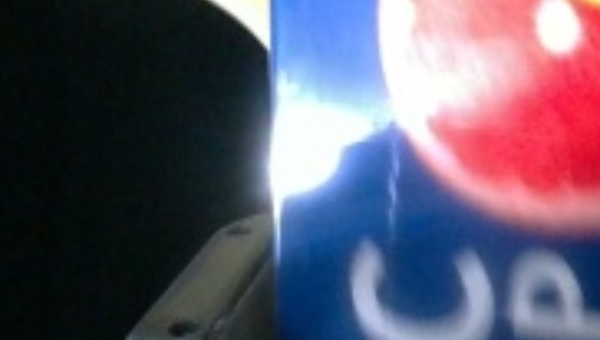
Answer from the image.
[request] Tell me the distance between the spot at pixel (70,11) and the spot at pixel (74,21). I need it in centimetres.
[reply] 1.1 centimetres.
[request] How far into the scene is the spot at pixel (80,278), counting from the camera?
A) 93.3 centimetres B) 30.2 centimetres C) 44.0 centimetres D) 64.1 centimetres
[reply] A
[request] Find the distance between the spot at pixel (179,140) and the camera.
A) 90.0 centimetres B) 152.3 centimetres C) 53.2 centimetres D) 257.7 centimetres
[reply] A
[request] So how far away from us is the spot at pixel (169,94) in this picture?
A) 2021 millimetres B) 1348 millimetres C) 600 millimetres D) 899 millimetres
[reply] D
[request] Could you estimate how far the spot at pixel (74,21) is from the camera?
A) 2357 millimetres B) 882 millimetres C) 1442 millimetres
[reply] B
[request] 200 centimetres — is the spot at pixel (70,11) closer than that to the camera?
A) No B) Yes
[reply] B
